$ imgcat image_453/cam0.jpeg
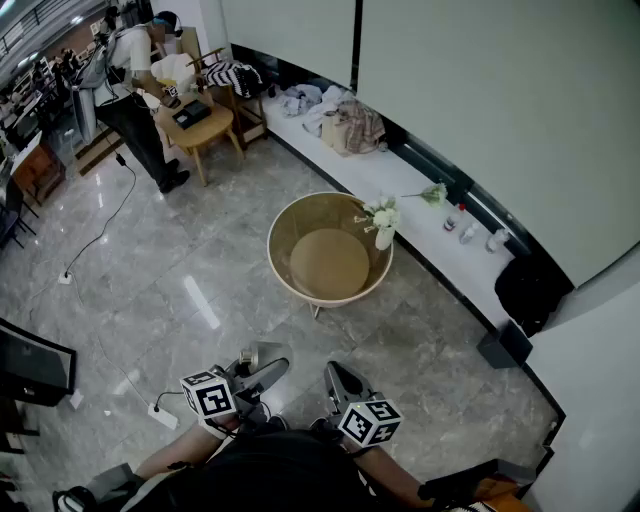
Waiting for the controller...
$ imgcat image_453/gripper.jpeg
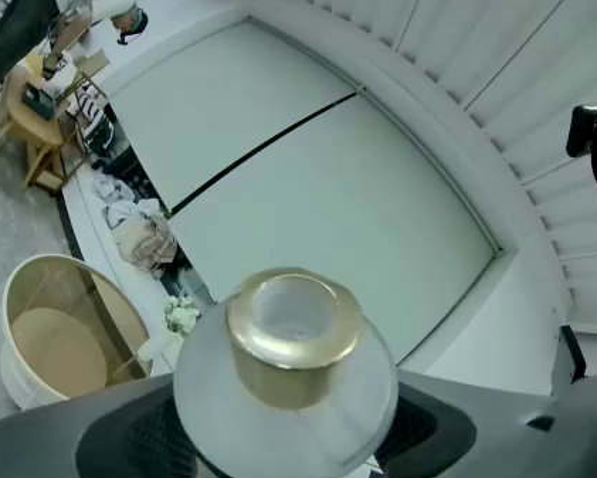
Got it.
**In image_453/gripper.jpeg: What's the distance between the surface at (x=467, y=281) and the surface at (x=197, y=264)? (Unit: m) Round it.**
2.0

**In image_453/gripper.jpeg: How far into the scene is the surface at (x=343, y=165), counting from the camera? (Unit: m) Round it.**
1.5

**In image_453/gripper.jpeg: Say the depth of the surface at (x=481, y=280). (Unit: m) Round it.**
1.4

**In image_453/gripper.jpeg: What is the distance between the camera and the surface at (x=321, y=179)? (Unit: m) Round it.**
1.5

